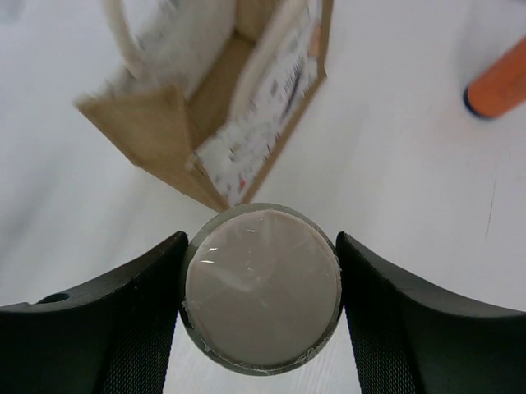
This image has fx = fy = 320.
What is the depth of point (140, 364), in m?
0.09
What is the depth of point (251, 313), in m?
0.10
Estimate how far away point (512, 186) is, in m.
0.38
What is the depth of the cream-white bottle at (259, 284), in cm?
9.9
